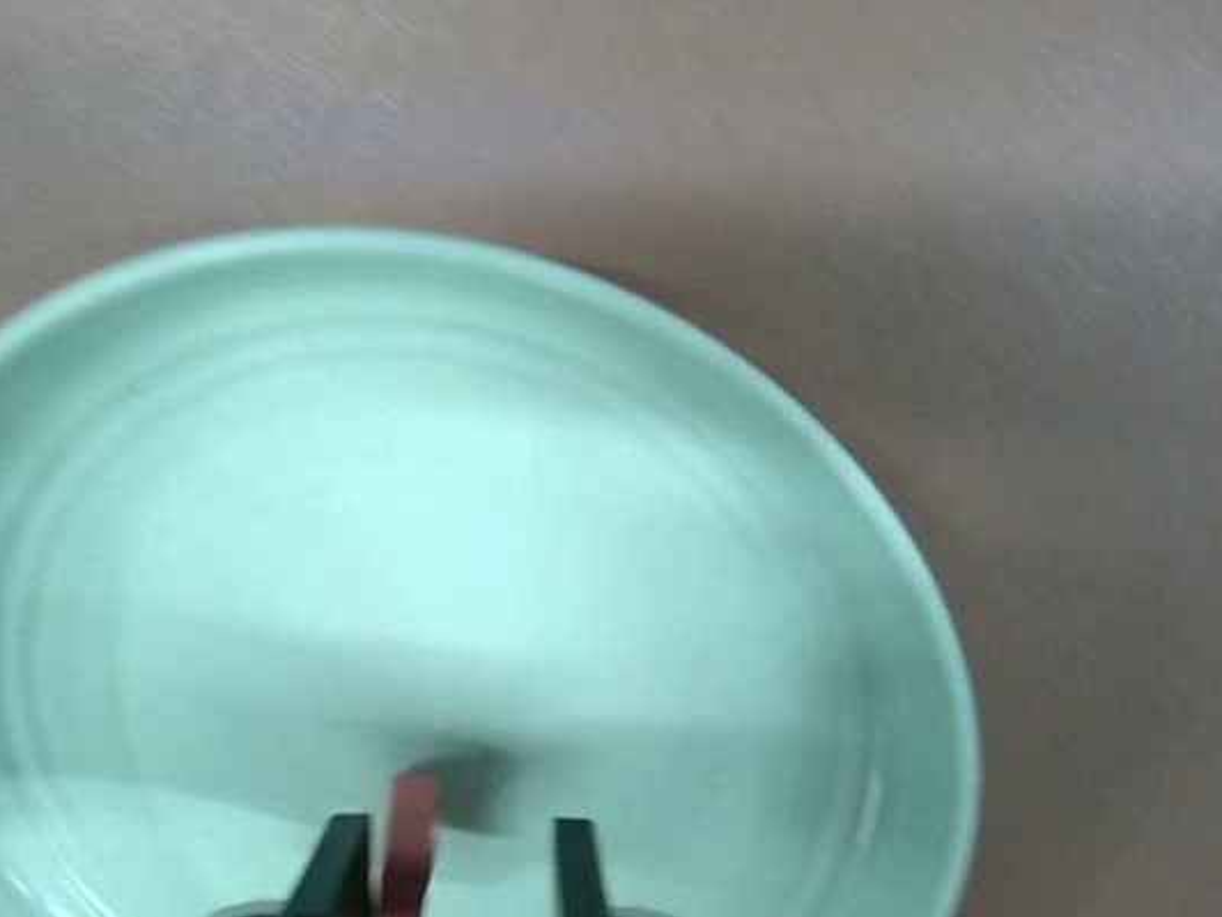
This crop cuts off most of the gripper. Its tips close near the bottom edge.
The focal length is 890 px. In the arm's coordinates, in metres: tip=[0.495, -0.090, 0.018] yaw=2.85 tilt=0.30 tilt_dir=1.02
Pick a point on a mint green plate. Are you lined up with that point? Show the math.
Mint green plate: at (281, 520)
Spot straight below the gripper: (472, 825)
Gap right in the picture ≈ -0.032 m
Gap up in the picture ≈ 0.066 m
Picture right, in the arm's axes = (cos(yaw), sin(yaw)) = (cos(2.85), sin(2.85)) = (-0.958, 0.287)
Picture up, in the arm's axes = (-sin(yaw), cos(yaw)) = (-0.287, -0.958)
Move = gap right × picture right + gap up × picture up = -0.032 × (-0.958, 0.287) + 0.066 × (-0.287, -0.958) = (0.012, -0.072) m
Goal = tip + move = (0.495, -0.090) + (0.012, -0.072) = (0.507, -0.162) m
Distance to move = √(0.012² + (-0.072)²) = 0.073 m
Lined up (within 0.02 m)? 0.073 ≥ 0.02, so no
